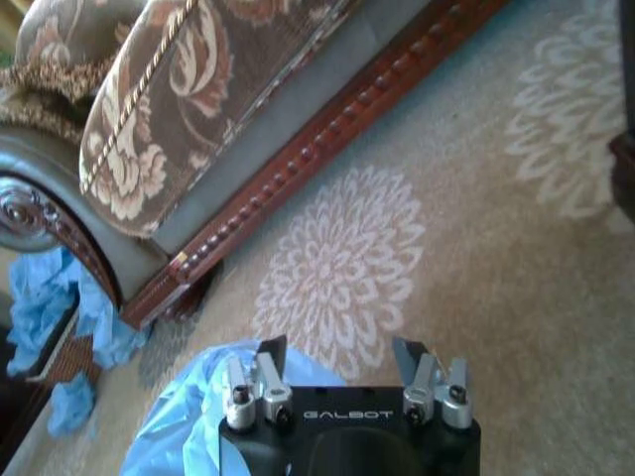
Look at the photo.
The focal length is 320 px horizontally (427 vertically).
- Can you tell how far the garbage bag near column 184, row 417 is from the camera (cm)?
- Roughly 32.1 centimeters from the viewpoint.
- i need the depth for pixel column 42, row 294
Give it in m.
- 1.261 meters from the camera.
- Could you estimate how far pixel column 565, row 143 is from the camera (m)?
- Depth: 0.478 meters.
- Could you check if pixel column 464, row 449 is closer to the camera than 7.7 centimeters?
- No
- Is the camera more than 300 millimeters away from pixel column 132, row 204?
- Yes
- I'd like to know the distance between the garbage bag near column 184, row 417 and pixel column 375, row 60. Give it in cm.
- Approximately 56.4 centimeters.
